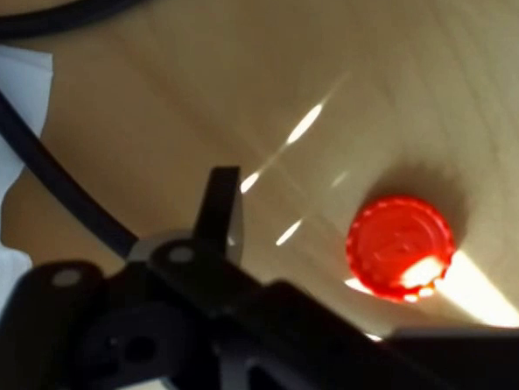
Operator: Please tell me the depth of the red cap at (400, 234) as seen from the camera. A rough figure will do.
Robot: 7 inches
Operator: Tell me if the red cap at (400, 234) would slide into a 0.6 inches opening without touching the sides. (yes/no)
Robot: No
